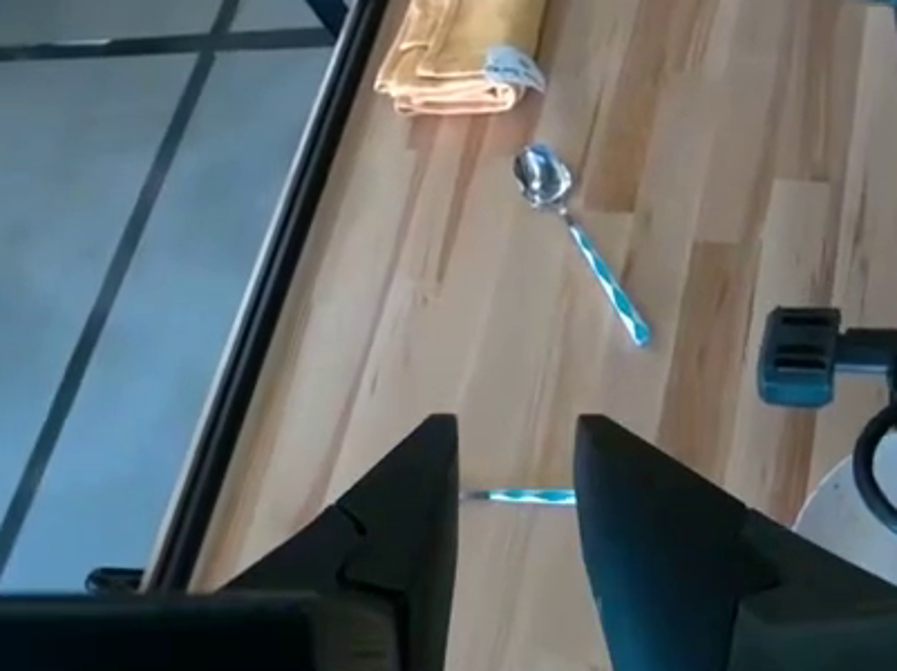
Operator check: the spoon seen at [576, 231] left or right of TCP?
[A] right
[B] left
A

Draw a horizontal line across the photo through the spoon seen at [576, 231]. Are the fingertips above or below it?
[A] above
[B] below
B

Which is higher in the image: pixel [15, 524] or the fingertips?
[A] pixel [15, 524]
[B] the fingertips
B

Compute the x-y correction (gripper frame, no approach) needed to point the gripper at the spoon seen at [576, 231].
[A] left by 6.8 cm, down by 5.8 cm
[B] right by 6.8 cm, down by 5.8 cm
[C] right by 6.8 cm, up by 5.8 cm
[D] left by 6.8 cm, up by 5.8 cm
B

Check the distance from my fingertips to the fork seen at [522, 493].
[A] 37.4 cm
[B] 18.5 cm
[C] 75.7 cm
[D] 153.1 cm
A

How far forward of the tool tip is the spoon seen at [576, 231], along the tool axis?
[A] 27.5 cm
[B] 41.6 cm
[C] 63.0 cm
B

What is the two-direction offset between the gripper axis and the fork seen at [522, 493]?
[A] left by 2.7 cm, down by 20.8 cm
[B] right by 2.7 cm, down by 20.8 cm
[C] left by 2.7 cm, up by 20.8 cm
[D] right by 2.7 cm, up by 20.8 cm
B

